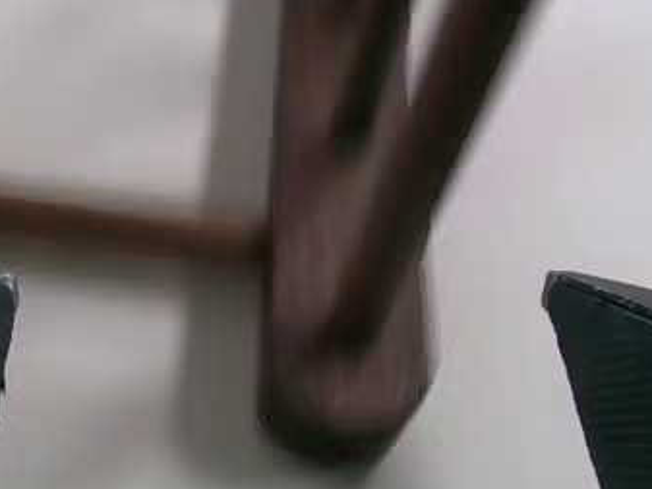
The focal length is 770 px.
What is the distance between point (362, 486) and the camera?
0.12 m

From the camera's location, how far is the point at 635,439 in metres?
0.09

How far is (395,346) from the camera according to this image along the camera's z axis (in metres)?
0.11

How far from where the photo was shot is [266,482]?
0.11 m

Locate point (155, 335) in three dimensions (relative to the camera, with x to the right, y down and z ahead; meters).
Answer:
(-0.028, 0.015, 0.122)

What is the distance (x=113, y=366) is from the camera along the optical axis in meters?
0.12

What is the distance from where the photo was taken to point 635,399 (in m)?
0.09

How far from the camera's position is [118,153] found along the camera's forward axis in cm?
14.4

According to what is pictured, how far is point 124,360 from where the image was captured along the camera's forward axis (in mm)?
118

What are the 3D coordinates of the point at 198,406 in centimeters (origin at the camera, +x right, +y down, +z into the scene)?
(-2.0, 2.5, 11.7)

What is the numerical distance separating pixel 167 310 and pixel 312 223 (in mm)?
28

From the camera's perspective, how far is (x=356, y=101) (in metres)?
0.13

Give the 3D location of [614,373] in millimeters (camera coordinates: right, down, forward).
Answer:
(32, 15, 92)
